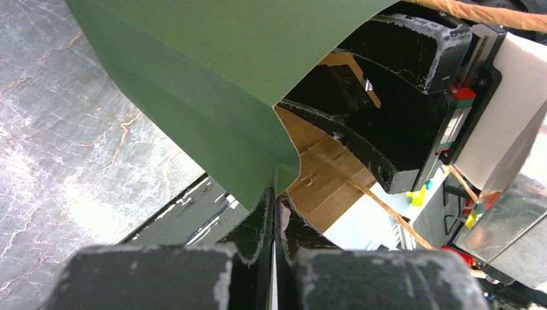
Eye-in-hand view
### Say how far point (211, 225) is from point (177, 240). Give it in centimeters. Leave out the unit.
5.2

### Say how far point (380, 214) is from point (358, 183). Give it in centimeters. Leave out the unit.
59.9

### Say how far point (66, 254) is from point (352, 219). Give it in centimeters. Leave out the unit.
53.3

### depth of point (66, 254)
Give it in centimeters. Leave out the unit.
30.4

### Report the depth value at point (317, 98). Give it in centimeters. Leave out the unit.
16.8

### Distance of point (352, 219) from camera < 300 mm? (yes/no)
no

